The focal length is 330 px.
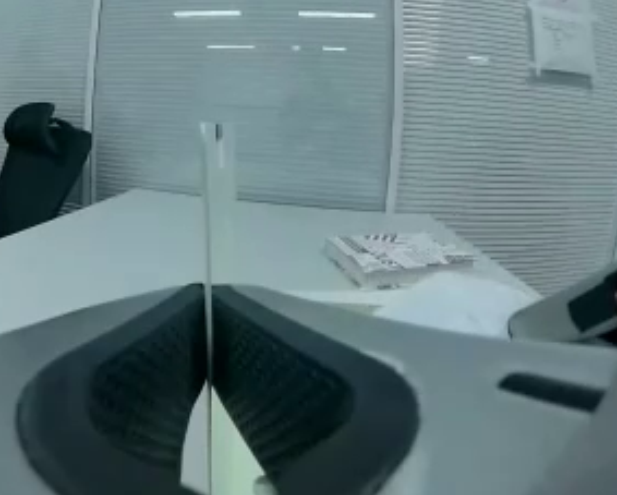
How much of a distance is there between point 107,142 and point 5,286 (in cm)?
82.1

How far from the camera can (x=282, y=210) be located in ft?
3.369

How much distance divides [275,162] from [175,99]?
40.9 cm

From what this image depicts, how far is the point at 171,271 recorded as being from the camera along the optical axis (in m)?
0.546

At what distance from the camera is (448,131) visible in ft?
3.552

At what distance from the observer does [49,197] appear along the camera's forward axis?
2.682ft

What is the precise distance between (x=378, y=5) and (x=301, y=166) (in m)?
0.598

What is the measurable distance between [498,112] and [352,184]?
1.885 feet

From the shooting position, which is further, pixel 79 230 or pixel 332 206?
pixel 332 206

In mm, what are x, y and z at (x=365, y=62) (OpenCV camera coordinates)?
(213, -572, 975)

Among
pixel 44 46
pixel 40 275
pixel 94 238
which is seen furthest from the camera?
pixel 44 46

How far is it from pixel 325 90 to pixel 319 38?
0.576 ft

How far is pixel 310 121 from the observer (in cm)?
102.5

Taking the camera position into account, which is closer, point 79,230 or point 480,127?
point 79,230

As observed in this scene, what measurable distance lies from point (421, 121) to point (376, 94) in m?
0.178

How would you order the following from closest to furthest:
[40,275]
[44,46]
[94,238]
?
[40,275] → [94,238] → [44,46]

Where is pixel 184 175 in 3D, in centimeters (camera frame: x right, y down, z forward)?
(-41.7, -23.2, 105.7)

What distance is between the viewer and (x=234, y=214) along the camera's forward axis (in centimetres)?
92.8

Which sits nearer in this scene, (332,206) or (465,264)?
(465,264)

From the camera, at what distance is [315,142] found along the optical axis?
1.051 meters

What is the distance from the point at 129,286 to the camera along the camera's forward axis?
0.470m

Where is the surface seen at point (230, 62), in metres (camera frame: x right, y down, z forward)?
(-0.233, -0.595, 0.933)

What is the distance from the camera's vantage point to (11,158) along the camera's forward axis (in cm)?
85.9
